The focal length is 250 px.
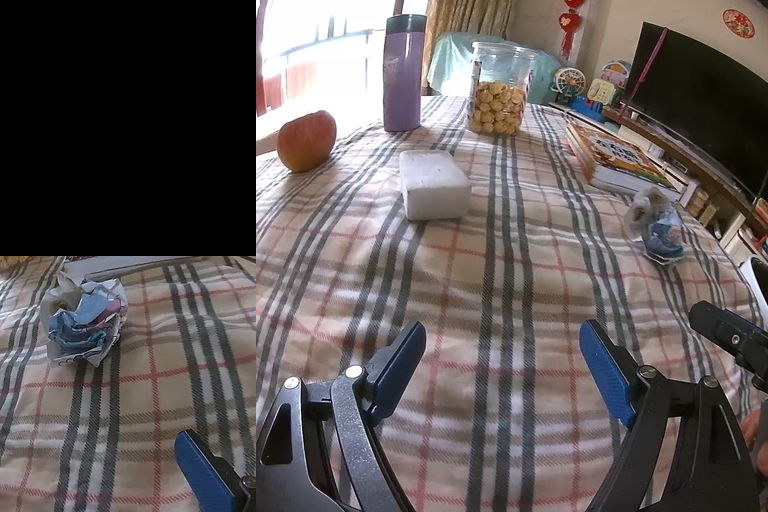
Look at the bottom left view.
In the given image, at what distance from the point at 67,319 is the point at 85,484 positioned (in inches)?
4.26

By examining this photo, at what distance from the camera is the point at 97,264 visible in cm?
24.9

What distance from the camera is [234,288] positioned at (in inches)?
7.39

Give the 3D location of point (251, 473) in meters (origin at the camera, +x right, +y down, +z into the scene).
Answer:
(0.068, 0.048, 0.114)

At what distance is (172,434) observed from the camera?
140 mm

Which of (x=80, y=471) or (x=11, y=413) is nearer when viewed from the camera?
(x=80, y=471)

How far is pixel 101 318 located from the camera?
0.554 ft

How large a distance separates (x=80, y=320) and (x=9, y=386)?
78mm

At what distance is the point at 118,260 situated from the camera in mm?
246

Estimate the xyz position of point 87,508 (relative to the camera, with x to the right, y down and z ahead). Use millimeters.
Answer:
(-18, 66, 116)

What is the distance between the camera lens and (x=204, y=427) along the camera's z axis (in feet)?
0.451

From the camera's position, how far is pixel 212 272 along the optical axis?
0.691 ft

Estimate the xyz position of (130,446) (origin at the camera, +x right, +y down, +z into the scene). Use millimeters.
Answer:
(3, 36, 139)

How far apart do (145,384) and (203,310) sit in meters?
0.078

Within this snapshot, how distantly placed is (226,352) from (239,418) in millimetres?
44

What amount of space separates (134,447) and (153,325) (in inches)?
3.67

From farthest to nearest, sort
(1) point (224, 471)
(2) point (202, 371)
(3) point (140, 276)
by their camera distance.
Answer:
1. (3) point (140, 276)
2. (2) point (202, 371)
3. (1) point (224, 471)

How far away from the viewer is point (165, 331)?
17.6 centimetres

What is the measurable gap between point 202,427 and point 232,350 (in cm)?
5.3

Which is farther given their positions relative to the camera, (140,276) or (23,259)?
(23,259)

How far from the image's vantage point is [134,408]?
0.153m

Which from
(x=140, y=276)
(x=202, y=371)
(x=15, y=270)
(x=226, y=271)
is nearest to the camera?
(x=202, y=371)

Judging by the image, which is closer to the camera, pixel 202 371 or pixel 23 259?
pixel 202 371
